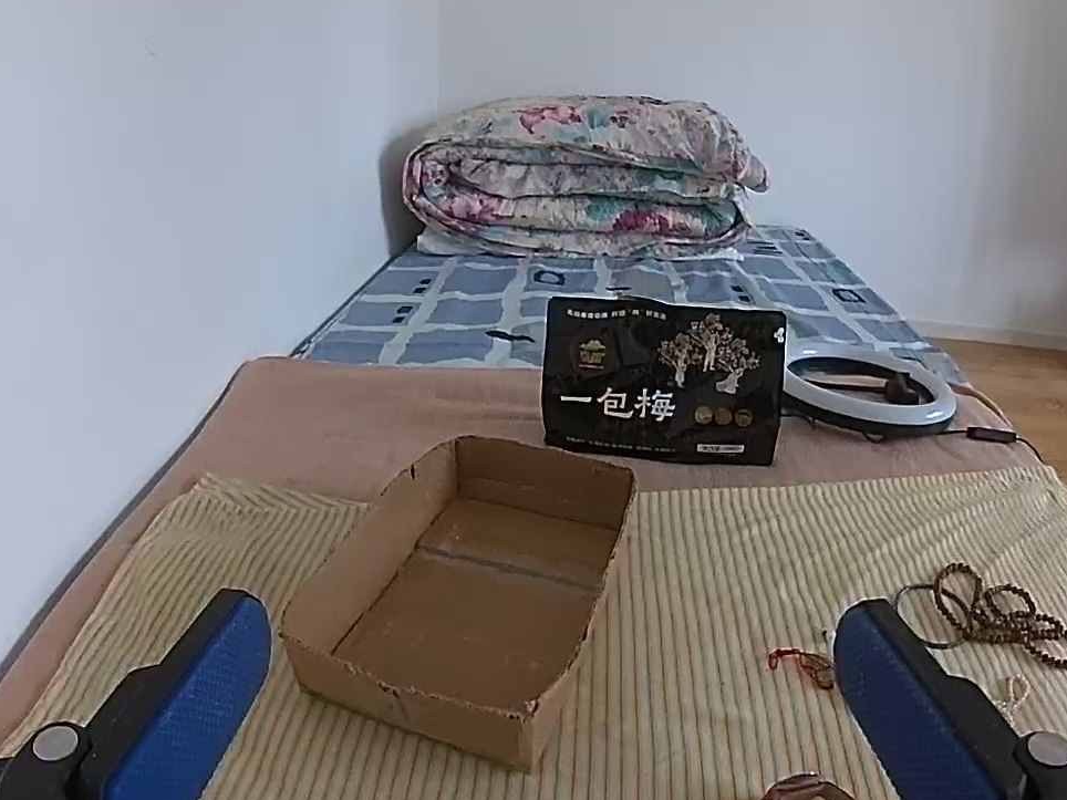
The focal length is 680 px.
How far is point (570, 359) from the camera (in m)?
0.663
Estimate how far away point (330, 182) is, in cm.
105.9
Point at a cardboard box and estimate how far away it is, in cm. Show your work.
Pixel: (447, 619)
Endpoints: (346, 540), (589, 624)
Size in pixels = √((589 − 346)² + (624 − 540)²) = 257 px
Actual size ≈ 18.0 cm
Depth = focal length × actual size / size in pixels = 680 × 18.0 / 257 = 47.6 cm
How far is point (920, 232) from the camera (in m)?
1.767
